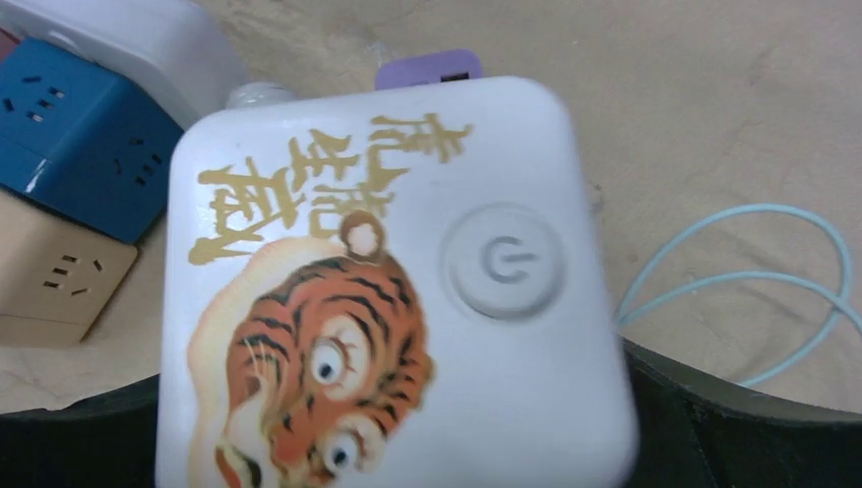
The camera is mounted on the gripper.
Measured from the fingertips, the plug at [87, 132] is 15.9 centimeters away.
